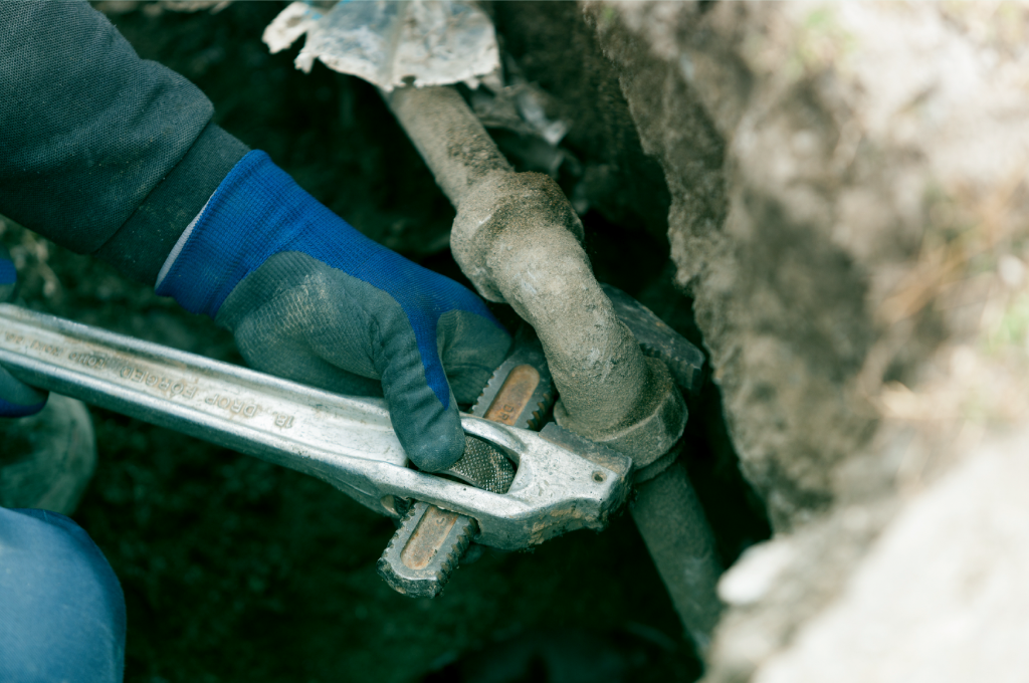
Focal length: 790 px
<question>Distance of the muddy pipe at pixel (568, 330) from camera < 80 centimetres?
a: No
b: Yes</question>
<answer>b: Yes</answer>
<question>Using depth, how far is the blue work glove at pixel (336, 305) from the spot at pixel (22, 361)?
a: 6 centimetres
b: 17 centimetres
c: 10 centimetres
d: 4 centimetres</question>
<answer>b: 17 centimetres</answer>
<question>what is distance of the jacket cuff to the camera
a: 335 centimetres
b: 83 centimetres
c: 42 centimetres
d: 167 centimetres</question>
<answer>c: 42 centimetres</answer>
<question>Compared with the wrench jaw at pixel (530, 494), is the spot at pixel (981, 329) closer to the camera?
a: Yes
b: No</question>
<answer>a: Yes</answer>
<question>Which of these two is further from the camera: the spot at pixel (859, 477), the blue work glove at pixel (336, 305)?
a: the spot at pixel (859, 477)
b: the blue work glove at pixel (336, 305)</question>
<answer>b: the blue work glove at pixel (336, 305)</answer>
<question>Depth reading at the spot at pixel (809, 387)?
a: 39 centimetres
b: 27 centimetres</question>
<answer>b: 27 centimetres</answer>
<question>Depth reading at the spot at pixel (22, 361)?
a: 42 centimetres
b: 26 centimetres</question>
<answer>a: 42 centimetres</answer>
